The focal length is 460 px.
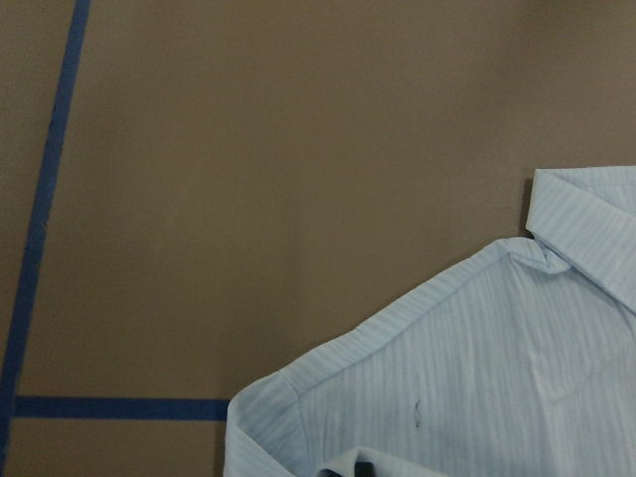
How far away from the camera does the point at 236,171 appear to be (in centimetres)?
26.8

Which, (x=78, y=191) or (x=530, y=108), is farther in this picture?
(x=530, y=108)

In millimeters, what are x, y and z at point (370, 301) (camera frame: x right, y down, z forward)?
(28, 32, 248)

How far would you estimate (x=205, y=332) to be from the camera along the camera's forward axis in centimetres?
24.0

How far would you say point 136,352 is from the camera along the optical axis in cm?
23.5

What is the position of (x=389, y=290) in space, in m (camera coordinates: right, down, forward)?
(0.038, 0.027, 0.250)

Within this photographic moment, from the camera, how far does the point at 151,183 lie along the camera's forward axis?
0.865 feet

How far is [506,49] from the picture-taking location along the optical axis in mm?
303

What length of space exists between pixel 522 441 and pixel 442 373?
47 mm

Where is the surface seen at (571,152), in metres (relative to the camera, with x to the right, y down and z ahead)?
(0.155, -0.054, 0.282)

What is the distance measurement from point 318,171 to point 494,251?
0.11 meters

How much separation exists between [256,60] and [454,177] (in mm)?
143

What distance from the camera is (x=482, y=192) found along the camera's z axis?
0.27 m

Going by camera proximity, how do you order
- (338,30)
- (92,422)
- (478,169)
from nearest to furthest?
(92,422), (478,169), (338,30)

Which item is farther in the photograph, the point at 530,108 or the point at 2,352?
the point at 530,108

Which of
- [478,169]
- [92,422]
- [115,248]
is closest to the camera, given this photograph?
[92,422]

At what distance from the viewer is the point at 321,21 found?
303mm

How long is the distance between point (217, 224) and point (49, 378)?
0.11 meters

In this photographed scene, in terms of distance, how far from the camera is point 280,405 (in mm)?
226

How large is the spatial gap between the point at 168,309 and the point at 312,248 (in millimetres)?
83

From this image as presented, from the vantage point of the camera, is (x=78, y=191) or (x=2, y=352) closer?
(x=2, y=352)

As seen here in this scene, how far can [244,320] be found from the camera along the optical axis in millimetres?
242

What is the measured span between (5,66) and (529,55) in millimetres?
332
